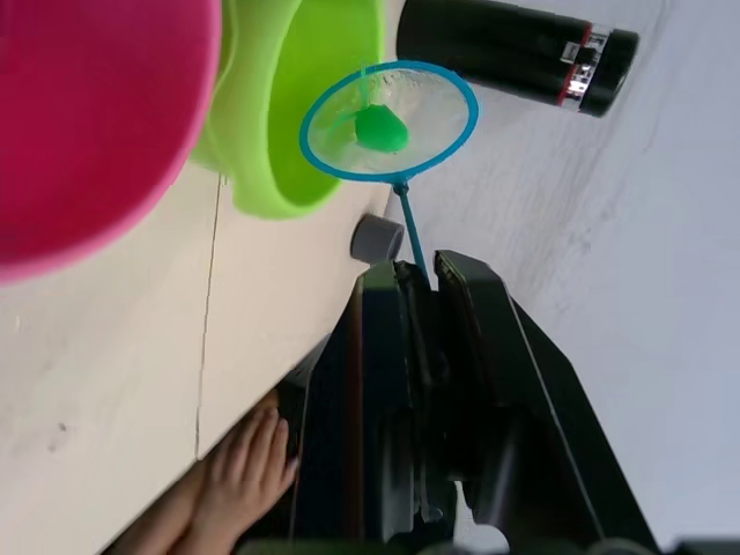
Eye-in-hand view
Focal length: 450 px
How wide is the green toy fish, for grasping purposes in centimetres?
Answer: 2 centimetres.
